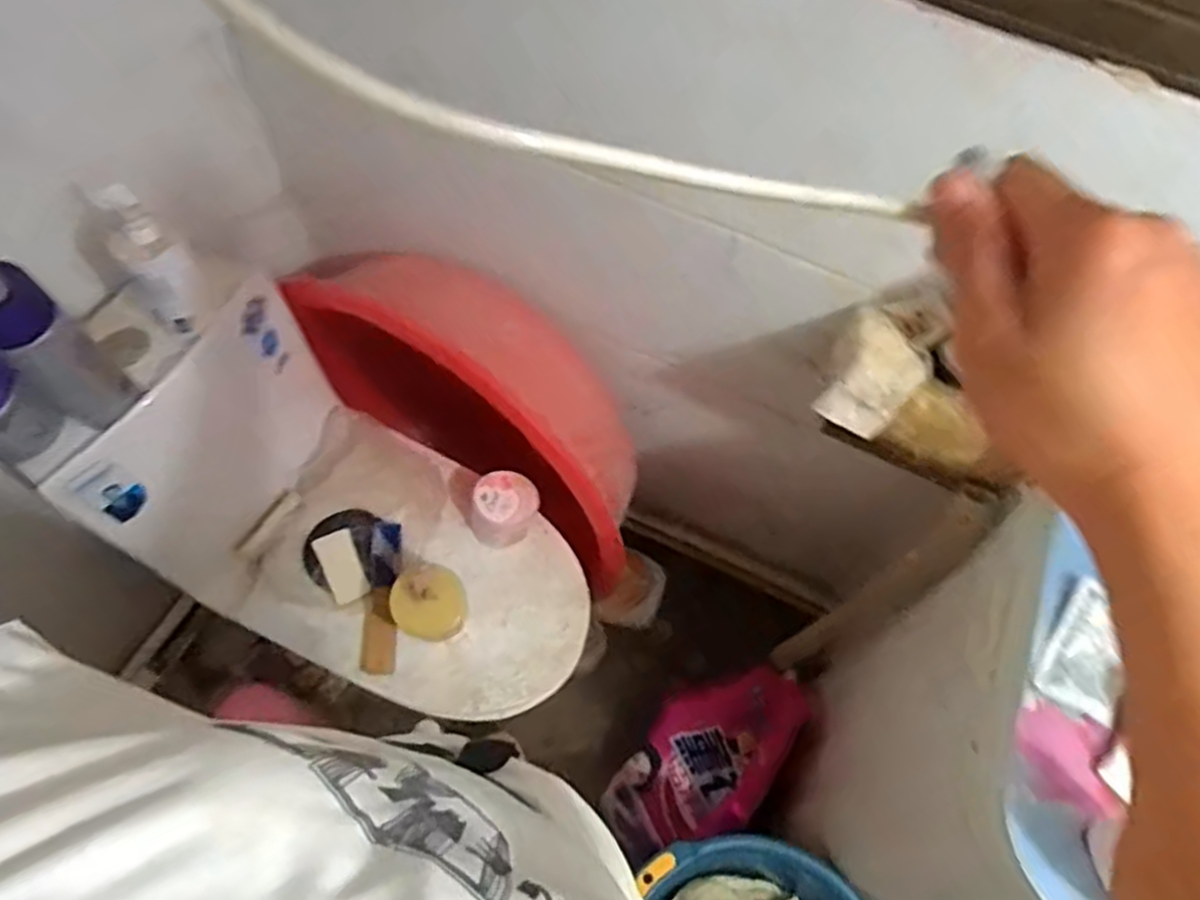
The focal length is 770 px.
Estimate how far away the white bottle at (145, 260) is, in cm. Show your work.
Edges: (94, 191), (196, 332)
Actual span ≈ 19.1 cm
Span in the image = √((196 − 94)² + (332 − 191)²) = 174 px
Distance = focal length × actual span ÷ span in the image = 770 × 19.1 ÷ 174 = 84.5 cm
